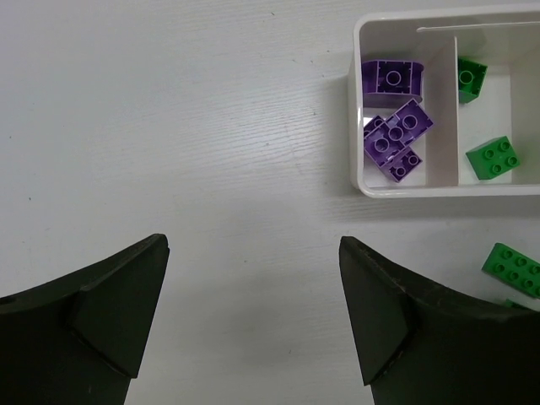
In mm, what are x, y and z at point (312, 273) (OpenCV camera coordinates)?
(51, 71, 347)

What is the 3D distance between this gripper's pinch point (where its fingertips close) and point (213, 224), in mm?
206

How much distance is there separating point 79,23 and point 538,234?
20.96 inches

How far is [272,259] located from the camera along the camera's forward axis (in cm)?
34.8

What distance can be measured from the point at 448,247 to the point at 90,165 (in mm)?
388

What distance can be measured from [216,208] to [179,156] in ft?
0.223

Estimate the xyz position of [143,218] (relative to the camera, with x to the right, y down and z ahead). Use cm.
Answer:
(-12.8, 1.4, 35.2)

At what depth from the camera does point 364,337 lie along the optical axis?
11.3cm

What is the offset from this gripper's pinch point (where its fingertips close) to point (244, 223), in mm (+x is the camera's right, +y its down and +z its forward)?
(-15, 2, 199)

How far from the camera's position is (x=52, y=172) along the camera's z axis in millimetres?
355

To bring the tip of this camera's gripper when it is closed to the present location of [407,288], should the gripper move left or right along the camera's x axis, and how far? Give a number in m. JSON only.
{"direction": "right", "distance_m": 0.043}

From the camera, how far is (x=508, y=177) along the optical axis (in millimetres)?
334

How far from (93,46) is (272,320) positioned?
34.9 centimetres

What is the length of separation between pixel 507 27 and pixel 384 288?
0.292 metres

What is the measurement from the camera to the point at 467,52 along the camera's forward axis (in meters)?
0.306

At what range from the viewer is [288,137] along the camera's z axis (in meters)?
0.346

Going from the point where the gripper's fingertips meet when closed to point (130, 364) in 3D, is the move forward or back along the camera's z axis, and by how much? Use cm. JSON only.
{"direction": "back", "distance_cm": 3.8}

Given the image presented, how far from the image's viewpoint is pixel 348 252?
13.4 centimetres

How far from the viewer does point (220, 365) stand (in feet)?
1.153

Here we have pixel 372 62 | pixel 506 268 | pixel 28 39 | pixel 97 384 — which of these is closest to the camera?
pixel 97 384

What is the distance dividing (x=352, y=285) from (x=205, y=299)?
253 mm

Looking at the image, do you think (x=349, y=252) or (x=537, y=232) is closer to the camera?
(x=349, y=252)

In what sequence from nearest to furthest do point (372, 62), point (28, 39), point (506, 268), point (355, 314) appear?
point (355, 314), point (372, 62), point (506, 268), point (28, 39)

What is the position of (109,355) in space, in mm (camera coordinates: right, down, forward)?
(-45, 44, 96)

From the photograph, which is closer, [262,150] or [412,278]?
[412,278]

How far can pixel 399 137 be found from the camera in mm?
303

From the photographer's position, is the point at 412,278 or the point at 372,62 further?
the point at 372,62
